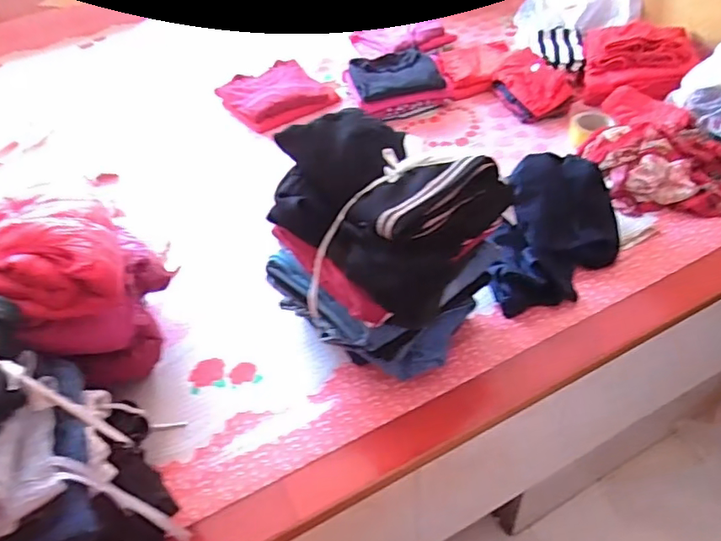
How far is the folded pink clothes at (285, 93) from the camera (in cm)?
144.7
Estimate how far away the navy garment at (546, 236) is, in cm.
91.9
